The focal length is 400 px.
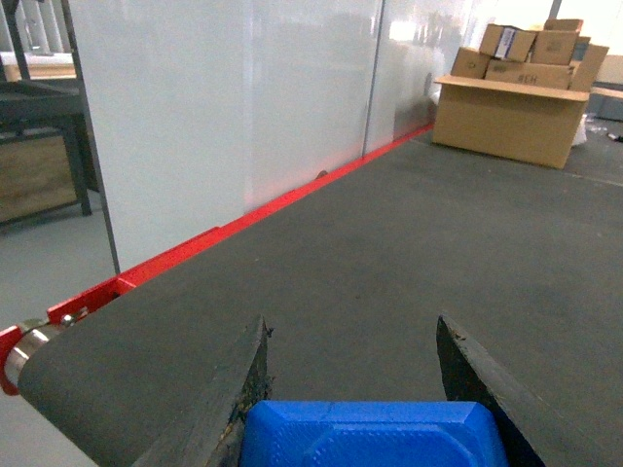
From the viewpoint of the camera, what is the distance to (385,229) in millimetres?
812

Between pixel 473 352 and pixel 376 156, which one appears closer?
pixel 473 352

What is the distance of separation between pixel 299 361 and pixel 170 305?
209 mm

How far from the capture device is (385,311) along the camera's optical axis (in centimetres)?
56.5

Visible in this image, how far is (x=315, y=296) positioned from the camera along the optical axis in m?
0.585

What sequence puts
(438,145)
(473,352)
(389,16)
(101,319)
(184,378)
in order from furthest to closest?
(438,145) > (389,16) > (101,319) > (184,378) > (473,352)

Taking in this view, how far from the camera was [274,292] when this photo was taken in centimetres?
58.8

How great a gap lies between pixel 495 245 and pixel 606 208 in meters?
0.491

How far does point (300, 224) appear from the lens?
2.638 ft

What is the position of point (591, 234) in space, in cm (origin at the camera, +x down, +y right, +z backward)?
(-2.3, 61.0, -87.4)

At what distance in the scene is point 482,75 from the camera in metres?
1.413

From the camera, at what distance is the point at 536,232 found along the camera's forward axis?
2.825ft

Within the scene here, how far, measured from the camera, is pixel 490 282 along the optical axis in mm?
656

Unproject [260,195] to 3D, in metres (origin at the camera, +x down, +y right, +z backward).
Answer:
(-0.112, -0.136, -0.878)

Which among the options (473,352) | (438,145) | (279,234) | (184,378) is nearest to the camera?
(473,352)

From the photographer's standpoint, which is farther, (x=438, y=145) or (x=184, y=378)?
(x=438, y=145)

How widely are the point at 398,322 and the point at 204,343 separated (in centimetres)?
25.9

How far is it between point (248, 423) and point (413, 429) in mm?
29

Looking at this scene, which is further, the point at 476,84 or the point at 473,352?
the point at 476,84

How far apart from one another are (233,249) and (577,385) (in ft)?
1.767

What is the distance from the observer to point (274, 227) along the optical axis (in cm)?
78.1

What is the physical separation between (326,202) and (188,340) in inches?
20.05

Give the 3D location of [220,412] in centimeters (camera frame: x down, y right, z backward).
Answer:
(2.9, -1.8, -6.8)
